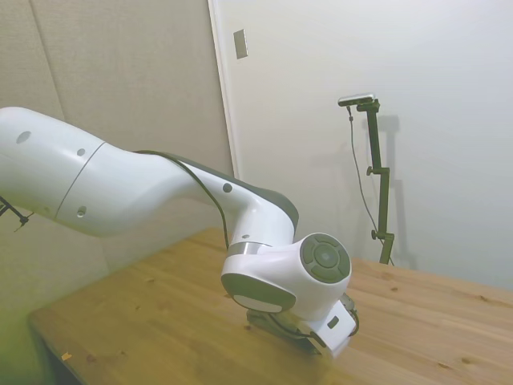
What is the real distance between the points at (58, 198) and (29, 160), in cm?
4.5
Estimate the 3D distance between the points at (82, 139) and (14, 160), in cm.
6.5
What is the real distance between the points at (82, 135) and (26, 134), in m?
0.052
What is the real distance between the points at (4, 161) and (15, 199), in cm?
4.2
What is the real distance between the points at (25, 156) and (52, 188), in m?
0.039
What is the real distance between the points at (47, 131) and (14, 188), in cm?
6.6
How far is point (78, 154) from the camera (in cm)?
33.2
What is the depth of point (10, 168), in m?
0.310
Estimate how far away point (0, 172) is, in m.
0.309
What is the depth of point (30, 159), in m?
0.313
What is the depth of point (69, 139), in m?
0.335
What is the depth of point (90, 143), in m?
0.348
